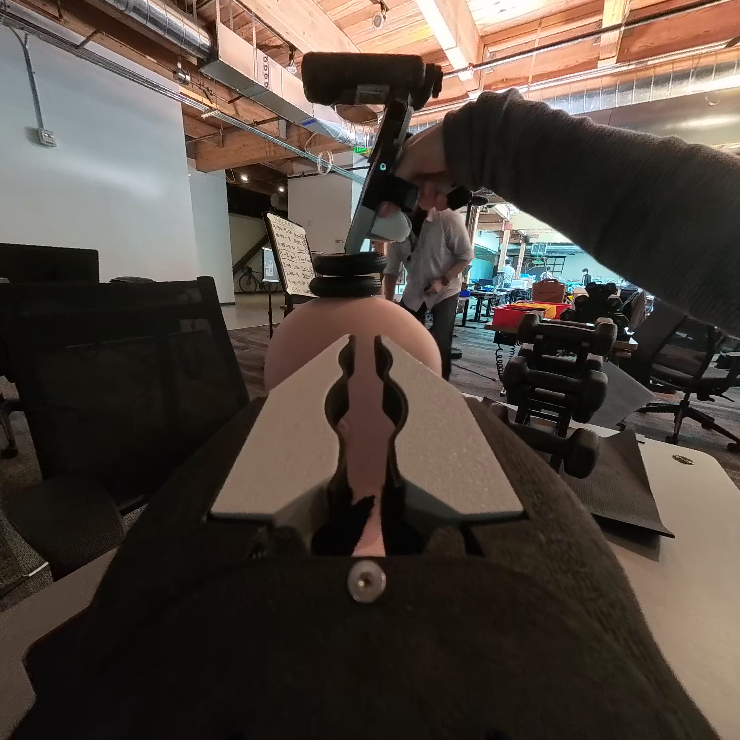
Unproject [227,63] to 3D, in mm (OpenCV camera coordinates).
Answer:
(-1194, -2578, 2611)

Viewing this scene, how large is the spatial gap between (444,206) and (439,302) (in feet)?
6.032

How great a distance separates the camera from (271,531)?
62 millimetres

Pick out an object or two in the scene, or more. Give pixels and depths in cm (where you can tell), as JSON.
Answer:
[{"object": "grey sleeve", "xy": [600, 192], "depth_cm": 25.4}, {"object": "person", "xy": [436, 260], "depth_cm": 199.9}, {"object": "pink egg-shaped dome", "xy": [320, 340]}, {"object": "whiteboard", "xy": [290, 256], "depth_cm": 122.6}, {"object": "dark mat", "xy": [616, 492], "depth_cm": 54.5}, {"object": "pale table", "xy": [680, 560], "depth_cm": 42.3}]

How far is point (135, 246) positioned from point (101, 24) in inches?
74.40

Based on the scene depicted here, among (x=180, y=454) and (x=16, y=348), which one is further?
(x=180, y=454)

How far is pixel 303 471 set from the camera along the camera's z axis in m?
0.073

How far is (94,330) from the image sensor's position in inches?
26.38

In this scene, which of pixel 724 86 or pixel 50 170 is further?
pixel 50 170

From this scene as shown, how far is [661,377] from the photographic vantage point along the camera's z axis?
90.90 inches

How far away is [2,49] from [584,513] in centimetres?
496.4

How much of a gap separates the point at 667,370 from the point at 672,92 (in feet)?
8.033

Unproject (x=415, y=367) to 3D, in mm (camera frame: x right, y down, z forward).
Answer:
(16, -1, 110)

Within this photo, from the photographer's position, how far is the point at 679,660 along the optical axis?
311 mm

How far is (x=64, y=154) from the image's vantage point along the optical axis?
10.108 ft

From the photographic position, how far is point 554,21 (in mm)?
2997

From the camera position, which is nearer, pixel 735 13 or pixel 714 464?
pixel 714 464

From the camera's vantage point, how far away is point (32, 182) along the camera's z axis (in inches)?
115.70
